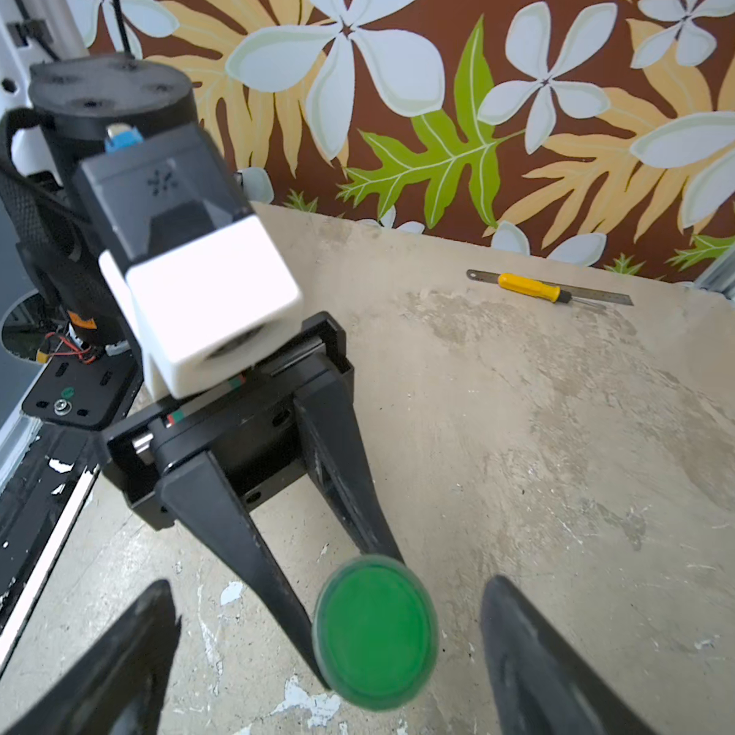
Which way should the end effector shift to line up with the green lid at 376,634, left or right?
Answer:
In this image, the green lid at 376,634 sits on the gripper's right.
